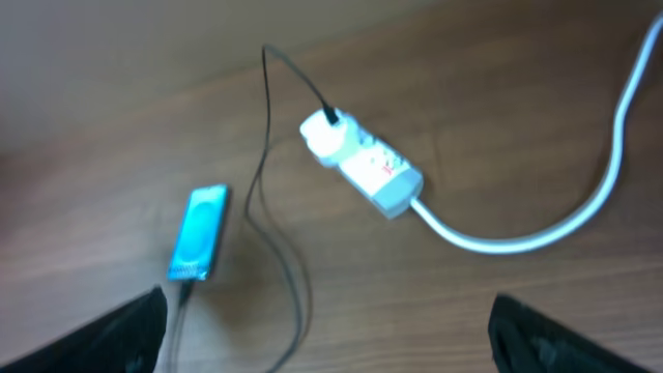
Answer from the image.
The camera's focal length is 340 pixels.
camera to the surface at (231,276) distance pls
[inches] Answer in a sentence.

The surface at (231,276) is at a depth of 17 inches.

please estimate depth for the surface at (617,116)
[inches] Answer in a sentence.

From where the picture was taken, the surface at (617,116) is about 15 inches away.

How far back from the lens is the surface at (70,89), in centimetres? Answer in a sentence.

In camera coordinates, the surface at (70,89) has a depth of 72 centimetres.

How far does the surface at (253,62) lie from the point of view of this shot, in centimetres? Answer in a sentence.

Along the camera's viewing axis, the surface at (253,62) is 70 centimetres out.

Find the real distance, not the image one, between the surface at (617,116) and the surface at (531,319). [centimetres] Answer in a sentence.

The distance from the surface at (617,116) to the surface at (531,319) is 44 centimetres.

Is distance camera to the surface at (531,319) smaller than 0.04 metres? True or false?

False

